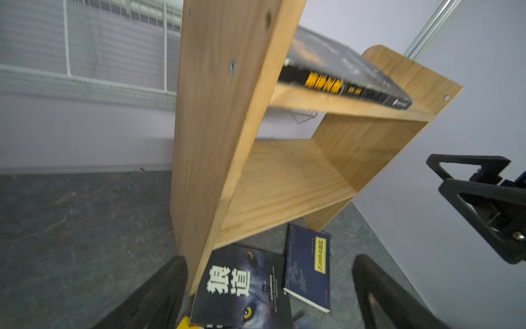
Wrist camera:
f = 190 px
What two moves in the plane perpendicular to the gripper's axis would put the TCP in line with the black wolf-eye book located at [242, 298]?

4.8 centimeters left and 33.1 centimeters down

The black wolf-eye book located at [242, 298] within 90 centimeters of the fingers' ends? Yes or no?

Yes

